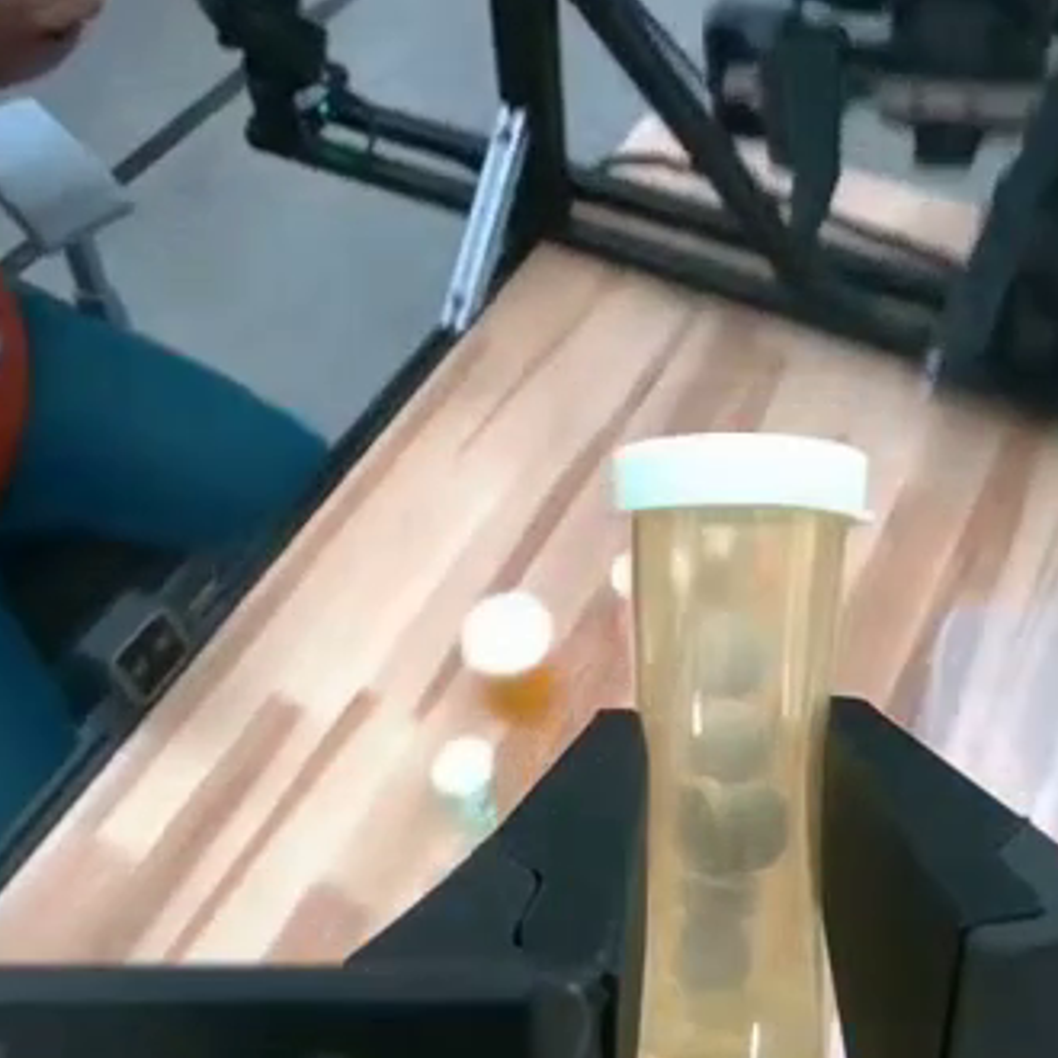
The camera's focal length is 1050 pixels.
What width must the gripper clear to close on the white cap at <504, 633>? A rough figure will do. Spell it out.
forty-four millimetres
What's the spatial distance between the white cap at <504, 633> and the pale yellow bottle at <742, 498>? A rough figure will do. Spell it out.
four hundred thirty-eight millimetres
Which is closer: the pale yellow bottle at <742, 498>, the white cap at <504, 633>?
the pale yellow bottle
